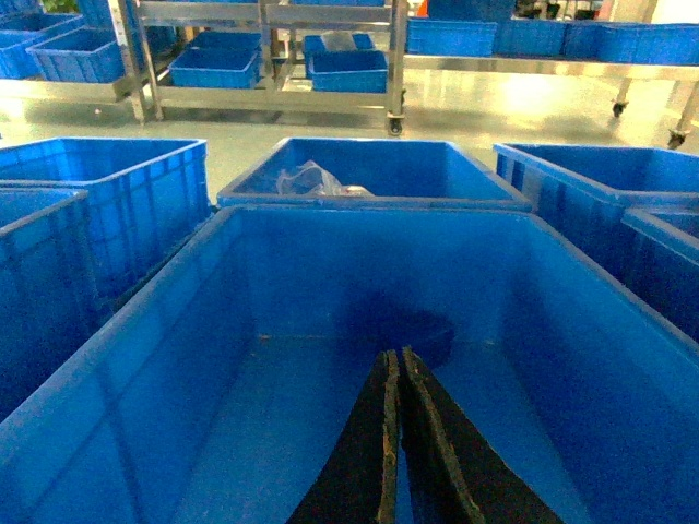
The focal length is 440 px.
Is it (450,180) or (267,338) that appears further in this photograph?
(450,180)

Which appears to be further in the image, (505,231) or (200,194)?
(200,194)

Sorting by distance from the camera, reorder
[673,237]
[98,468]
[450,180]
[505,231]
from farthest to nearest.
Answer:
[450,180]
[505,231]
[673,237]
[98,468]

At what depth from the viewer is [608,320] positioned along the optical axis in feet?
0.966

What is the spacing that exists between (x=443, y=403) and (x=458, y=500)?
22mm

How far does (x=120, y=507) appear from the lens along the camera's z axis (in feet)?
0.755

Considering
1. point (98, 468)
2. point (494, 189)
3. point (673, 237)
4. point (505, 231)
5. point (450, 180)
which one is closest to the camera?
point (98, 468)

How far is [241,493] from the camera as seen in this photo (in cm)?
32.9

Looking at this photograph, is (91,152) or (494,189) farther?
(91,152)

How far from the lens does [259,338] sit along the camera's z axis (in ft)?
1.651

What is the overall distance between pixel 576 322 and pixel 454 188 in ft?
1.643

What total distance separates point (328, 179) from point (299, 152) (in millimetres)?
230

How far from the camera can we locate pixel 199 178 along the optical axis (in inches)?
34.31

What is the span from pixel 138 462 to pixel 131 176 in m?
0.480

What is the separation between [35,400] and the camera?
0.185 meters

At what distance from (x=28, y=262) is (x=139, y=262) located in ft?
0.792

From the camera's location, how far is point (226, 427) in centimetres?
38.6

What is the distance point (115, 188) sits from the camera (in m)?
0.577

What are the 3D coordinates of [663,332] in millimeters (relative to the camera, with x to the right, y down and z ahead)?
(173, 34, 248)

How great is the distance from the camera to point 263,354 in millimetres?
479

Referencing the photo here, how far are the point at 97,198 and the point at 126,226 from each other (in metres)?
0.075

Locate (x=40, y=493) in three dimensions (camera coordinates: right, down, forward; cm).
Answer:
(-12.5, 8.7, 17.3)

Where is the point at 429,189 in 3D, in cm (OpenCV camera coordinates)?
(14.7, -17.2, 91.4)
